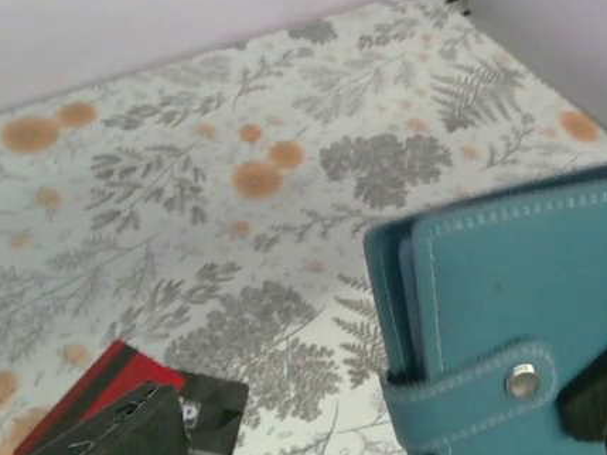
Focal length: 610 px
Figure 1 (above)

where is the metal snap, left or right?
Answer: Right
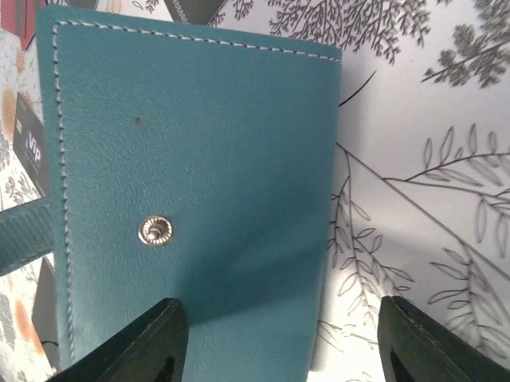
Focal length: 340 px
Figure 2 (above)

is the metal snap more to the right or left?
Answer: Left
